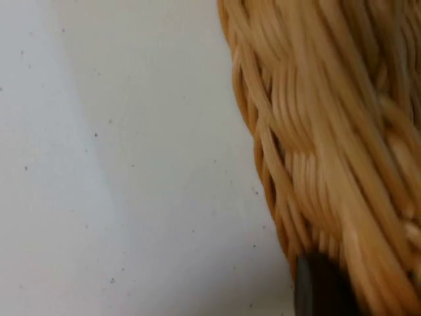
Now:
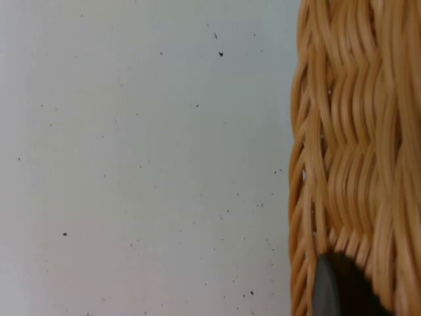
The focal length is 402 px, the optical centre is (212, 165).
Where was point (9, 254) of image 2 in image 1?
out of view
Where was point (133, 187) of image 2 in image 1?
[111, 170]
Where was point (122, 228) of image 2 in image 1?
[108, 249]
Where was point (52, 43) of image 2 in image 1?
out of view
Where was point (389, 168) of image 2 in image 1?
moved
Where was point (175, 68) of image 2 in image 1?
out of view
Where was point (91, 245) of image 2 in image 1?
[56, 295]
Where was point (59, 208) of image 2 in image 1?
out of view
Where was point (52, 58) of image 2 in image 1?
out of view
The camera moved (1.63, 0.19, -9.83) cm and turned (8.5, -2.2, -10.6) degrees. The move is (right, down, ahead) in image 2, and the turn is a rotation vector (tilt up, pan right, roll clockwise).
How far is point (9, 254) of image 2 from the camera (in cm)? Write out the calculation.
Match in image 1: out of view, so can't triangulate
Depth by eye ≈ 18.4 cm
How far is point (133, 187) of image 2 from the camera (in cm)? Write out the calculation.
Match in image 1: (111, 170)
Lens distortion: small
Corrected for the turn = (111, 170) rotated by (-8.5, 2.2, 10.6) degrees = (122, 212)
Shift in y = 212 - 187 = 25 px
Pixels from centre = 212 - 165 = 47 px
Depth = (focal length · move down - pixels from centre · move ahead) / shift = (402 · 0.19 - 47 · (-9.83)) / 25 = (76.38 - (-462.01)) / 25 = 538.39 / 25 = 21.5 cm
